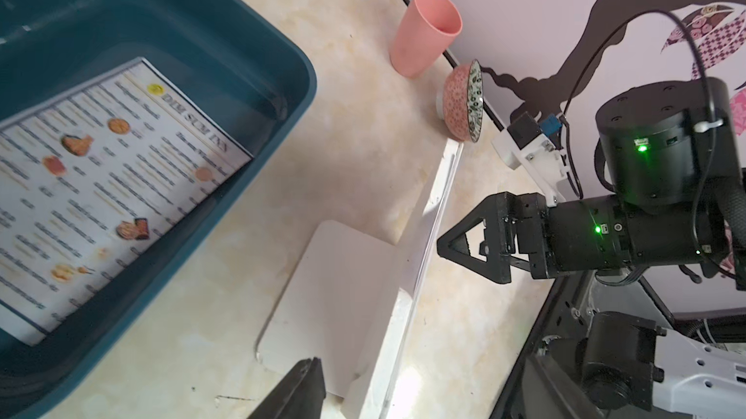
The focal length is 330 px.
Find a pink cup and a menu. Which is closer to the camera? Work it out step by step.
Pink cup: pixel (415, 43), depth: about 46.2 cm
Menu: pixel (81, 179), depth: about 27.5 cm
Comparison: 27.5 < 46.2
Answer: menu
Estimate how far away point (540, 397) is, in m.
0.09
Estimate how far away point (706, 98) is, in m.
0.19
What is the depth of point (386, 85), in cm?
50.4
